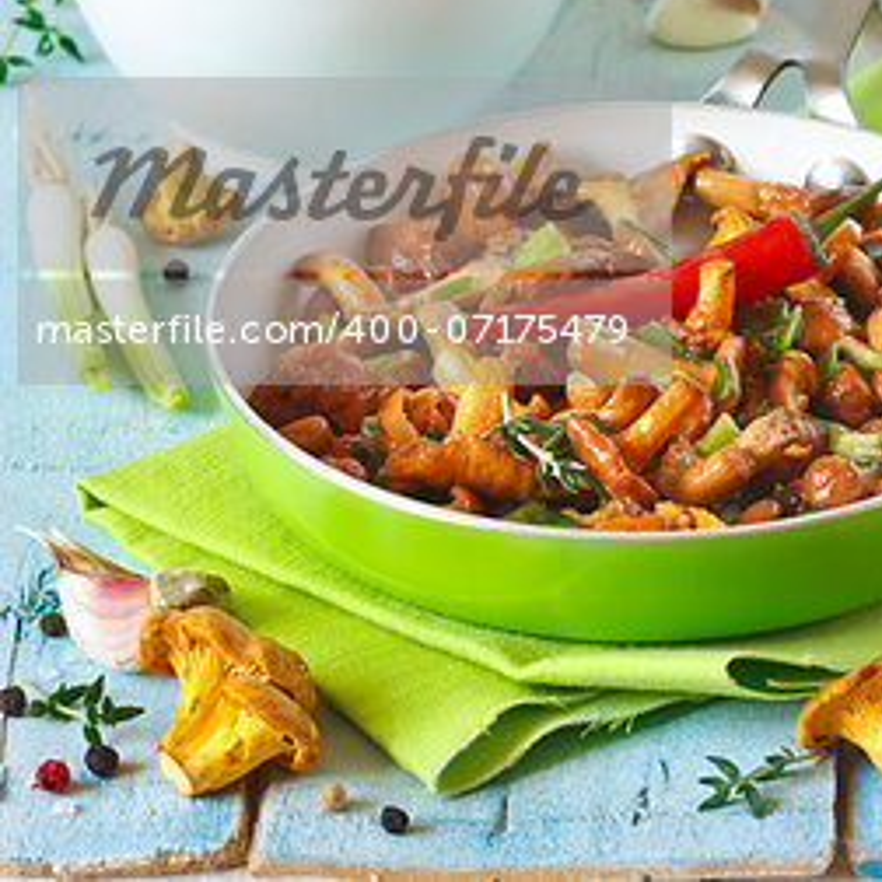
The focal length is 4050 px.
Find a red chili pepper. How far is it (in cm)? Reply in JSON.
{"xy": [680, 278], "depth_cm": 85.8}
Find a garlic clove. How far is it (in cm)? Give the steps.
Pixel: (117, 596)
Edge pixels: (57, 589), (218, 607)
Size in pixels = √((218 − 57)² + (607 − 589)²) = 162 px
True size ≈ 3.2 cm
Depth = focal length × true size ÷ size in pixels = 4050 × 3.2 ÷ 162 = 80.0 cm
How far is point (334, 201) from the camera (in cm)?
88.9
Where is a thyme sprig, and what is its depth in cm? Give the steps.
Pixel: (750, 782)
Edge pixels: (701, 803), (813, 754)
Size in pixels = √((813 − 701)² + (803 − 754)²) = 122 px
True size ≈ 2.3 cm
Depth = focal length × true size ÷ size in pixels = 4050 × 2.3 ÷ 122 = 76.4 cm
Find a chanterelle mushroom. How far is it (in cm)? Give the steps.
Pixel: (229, 701)
Edge pixels: (162, 610), (292, 768)
Size in pixels = √((292 − 162)² + (768 − 610)²) = 205 px
True size ≈ 3.9 cm
Depth = focal length × true size ÷ size in pixels = 4050 × 3.9 ÷ 205 = 77.0 cm
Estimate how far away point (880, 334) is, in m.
0.846
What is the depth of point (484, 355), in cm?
85.3
